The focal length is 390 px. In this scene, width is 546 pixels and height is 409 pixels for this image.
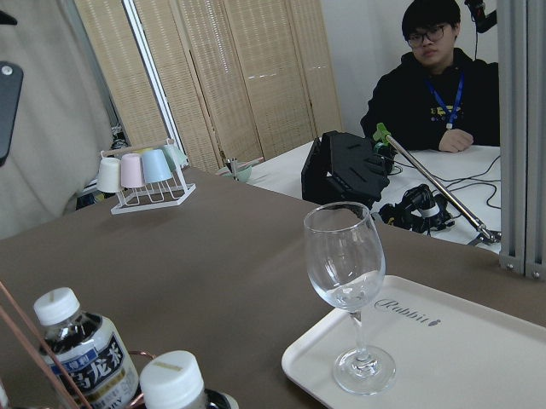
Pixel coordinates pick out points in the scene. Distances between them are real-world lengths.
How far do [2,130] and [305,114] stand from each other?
2.335m

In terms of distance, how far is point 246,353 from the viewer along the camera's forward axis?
51.6 centimetres

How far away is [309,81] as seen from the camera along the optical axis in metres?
2.442

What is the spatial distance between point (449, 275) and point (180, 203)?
76.8 centimetres

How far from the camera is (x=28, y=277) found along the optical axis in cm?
90.1

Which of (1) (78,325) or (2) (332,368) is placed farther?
(2) (332,368)

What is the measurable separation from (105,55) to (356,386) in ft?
5.723

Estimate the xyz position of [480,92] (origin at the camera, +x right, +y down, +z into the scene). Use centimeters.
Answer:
(75.7, -40.6, 144.2)

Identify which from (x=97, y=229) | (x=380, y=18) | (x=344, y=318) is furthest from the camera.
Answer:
(x=380, y=18)

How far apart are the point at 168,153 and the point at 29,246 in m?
0.458

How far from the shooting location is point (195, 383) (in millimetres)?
206

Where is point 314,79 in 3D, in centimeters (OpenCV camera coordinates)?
(25.5, -78.1, 249.0)

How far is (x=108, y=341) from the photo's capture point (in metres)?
0.327

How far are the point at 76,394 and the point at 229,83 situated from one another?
1942 mm

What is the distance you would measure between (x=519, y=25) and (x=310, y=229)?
1.027 feet

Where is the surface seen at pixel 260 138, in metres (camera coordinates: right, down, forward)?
(-0.079, -0.381, 2.317)

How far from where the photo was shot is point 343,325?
520 millimetres

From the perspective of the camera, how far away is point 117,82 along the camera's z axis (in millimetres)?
1763

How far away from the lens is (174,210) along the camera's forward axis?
108.9 centimetres

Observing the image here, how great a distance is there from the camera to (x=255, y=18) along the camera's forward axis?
7.075 ft

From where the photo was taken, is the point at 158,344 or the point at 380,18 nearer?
the point at 158,344

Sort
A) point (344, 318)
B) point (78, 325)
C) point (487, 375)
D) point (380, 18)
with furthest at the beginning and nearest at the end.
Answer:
point (380, 18) → point (344, 318) → point (487, 375) → point (78, 325)

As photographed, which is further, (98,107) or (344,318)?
(98,107)
